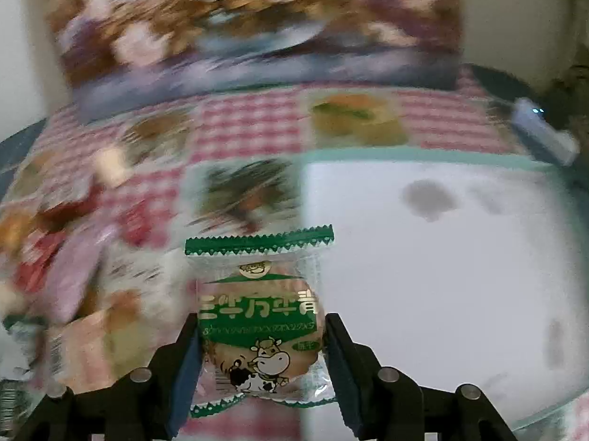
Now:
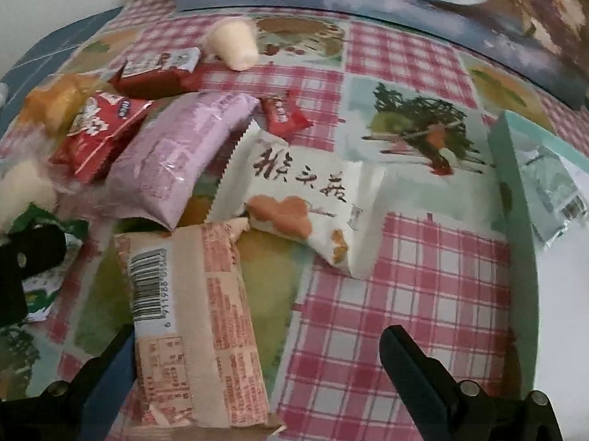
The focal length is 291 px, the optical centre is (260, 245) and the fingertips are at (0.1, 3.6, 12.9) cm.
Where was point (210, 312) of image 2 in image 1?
[81, 366]
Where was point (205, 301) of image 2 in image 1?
[78, 361]
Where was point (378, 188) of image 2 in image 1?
[187, 265]
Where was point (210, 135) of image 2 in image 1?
[86, 260]
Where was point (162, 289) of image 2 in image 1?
[60, 358]
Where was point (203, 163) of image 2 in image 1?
[87, 276]
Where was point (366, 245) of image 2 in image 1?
[177, 305]
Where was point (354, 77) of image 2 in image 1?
[192, 168]
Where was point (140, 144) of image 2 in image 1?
[54, 270]
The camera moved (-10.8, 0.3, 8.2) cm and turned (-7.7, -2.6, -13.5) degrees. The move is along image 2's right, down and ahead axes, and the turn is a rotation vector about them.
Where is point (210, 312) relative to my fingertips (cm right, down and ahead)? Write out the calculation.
Match in image 1: (81, 366)
Lens distortion: too large to triangulate
Depth: about 10.8 cm
Right of the camera = (x - centre x) * depth / focal length = (210 - 260) * 10.8 / 291 = -1.9 cm
Down from the camera = (y - centre y) * depth / focal length = (312 - 245) * 10.8 / 291 = 2.5 cm
From the fingertips = (right, down, depth) - fingertips = (-1.9, 2.5, 10.8) - (0.1, 3.6, 12.9) = (-2.0, -1.1, -2.1) cm
Would closing now pinch that exact spot? maybe
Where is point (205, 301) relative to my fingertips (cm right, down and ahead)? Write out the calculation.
Match in image 1: (78, 361)
Lens distortion: too large to triangulate
Depth: about 11.0 cm
Right of the camera = (x - centre x) * depth / focal length = (205 - 260) * 11.0 / 291 = -2.1 cm
Down from the camera = (y - centre y) * depth / focal length = (301 - 245) * 11.0 / 291 = 2.1 cm
From the fingertips = (right, down, depth) - fingertips = (-2.1, 2.1, 11.0) - (0.1, 3.6, 12.9) = (-2.2, -1.5, -1.9) cm
Would closing now pinch that exact spot? no
